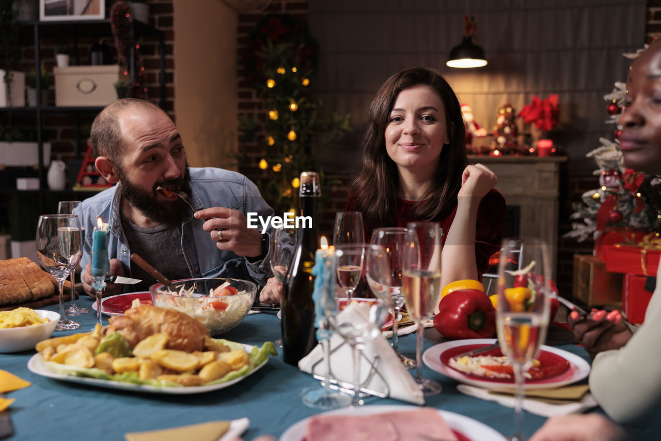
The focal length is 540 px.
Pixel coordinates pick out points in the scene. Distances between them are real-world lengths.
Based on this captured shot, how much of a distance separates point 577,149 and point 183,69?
3240 mm

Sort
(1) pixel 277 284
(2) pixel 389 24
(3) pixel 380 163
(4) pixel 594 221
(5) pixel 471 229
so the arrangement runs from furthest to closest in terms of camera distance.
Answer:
(2) pixel 389 24 > (4) pixel 594 221 > (3) pixel 380 163 > (5) pixel 471 229 > (1) pixel 277 284

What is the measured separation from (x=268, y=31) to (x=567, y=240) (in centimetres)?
310

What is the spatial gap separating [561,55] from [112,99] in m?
3.54

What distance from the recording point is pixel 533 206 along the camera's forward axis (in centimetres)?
439

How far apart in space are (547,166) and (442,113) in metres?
2.72

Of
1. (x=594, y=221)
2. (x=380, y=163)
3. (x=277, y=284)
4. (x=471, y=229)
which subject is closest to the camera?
(x=277, y=284)

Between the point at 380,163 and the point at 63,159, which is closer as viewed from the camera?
the point at 380,163

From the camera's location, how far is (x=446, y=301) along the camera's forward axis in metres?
1.14

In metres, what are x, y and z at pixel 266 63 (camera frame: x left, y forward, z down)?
(0.52, 4.42, -1.28)

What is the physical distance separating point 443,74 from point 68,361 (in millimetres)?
4337

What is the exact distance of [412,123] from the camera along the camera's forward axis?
6.27ft

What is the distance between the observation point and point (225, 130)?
4.71m

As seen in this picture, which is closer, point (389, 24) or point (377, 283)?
point (377, 283)

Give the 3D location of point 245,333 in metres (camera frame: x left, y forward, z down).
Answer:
(0.18, 1.17, 0.24)

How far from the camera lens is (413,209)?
2025 millimetres

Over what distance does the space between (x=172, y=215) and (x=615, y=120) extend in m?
3.42

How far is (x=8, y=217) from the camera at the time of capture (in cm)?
426

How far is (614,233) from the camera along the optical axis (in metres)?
3.76

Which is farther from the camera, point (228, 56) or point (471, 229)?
point (228, 56)

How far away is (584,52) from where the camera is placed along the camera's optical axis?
450 cm

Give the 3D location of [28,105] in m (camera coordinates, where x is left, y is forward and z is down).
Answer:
(2.04, 3.65, -0.77)

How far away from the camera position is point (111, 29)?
137 inches
